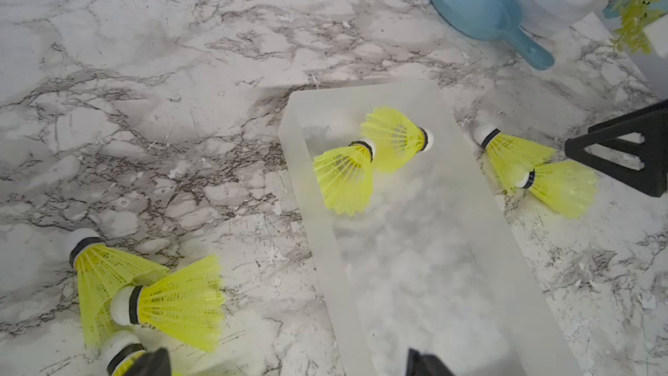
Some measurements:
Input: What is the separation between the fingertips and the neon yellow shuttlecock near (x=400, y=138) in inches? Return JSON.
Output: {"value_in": 11.8}
